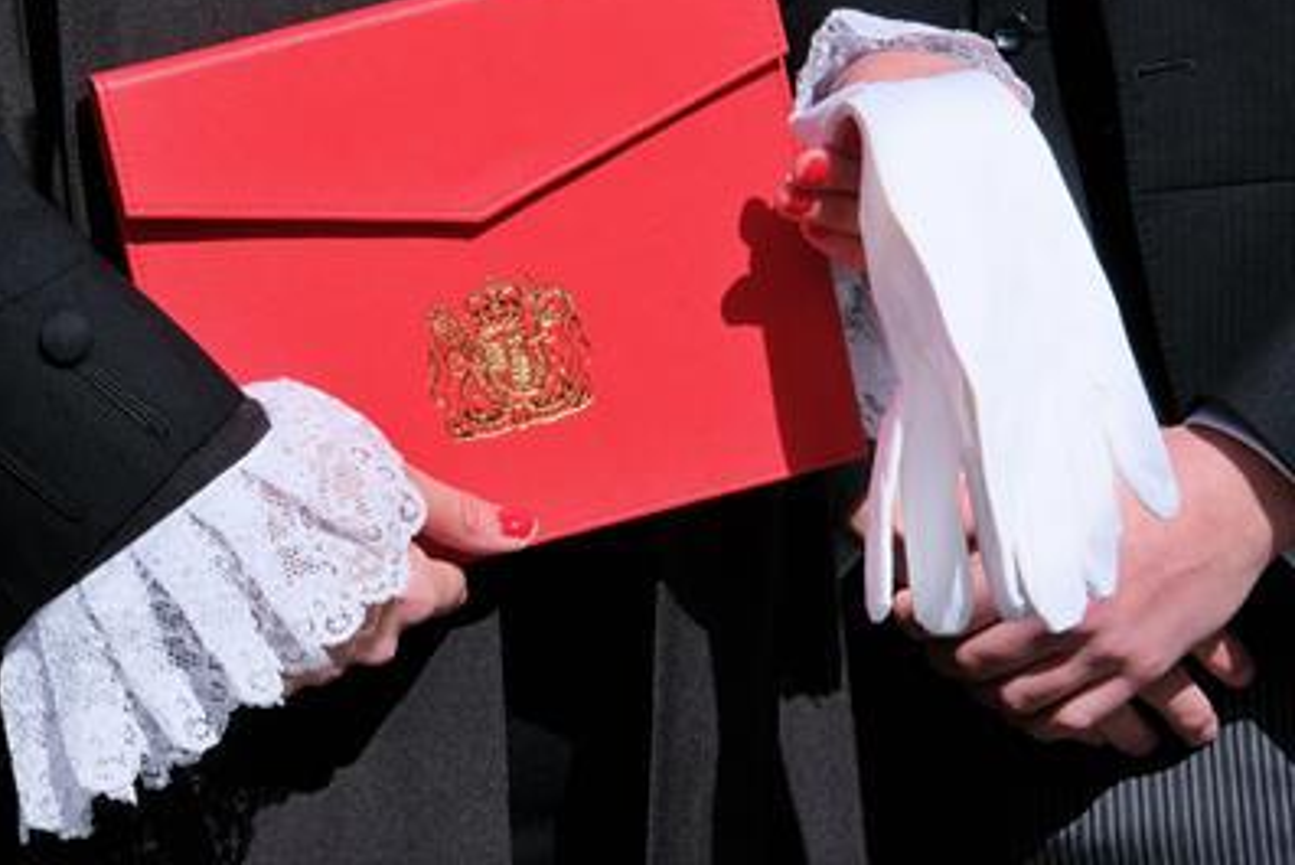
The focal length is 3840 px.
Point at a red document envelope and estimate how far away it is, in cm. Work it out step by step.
Location: (507, 226)
Edges: (102, 122), (833, 305)
Size in the image = √((833 - 102)² + (305 - 122)²) = 754 px
Physical size ≈ 34.4 cm
Depth = focal length · physical size / size in the image = 3840 · 34.4 / 754 = 175.2 cm
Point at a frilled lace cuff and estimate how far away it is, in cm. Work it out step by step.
Location: (207, 612)
Edges: (17, 788), (389, 445)
Size in the image = √((389 - 17)² + (788 - 445)²) = 506 px
Physical size ≈ 21.8 cm
Depth = focal length · physical size / size in the image = 3840 · 21.8 / 506 = 165.4 cm
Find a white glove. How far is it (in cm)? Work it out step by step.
Location: (993, 360)
Edges: (934, 79), (1051, 628)
Size in the image = √((1051 - 934)² + (628 - 79)²) = 561 px
Physical size ≈ 24.9 cm
Depth = focal length · physical size / size in the image = 3840 · 24.9 / 561 = 170.4 cm
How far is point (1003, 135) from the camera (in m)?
1.731
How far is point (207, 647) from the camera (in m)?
1.644
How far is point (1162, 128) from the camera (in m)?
2.002
